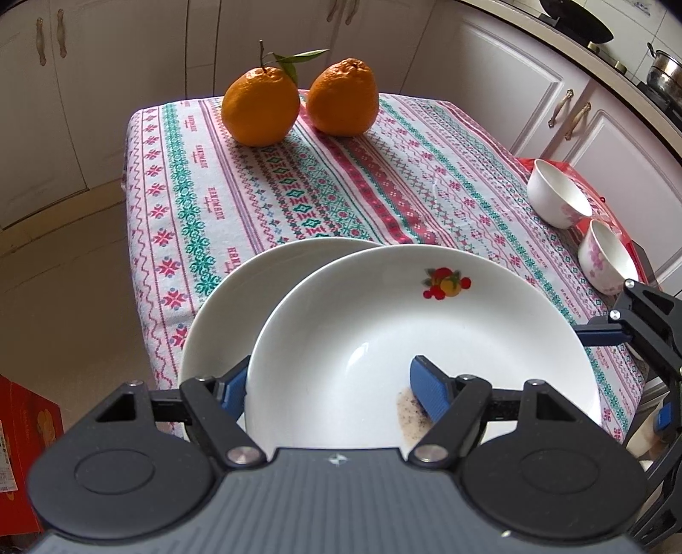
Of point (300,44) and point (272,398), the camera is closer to point (272,398).
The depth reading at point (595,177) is 63.2cm.
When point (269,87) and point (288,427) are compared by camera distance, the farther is point (269,87).
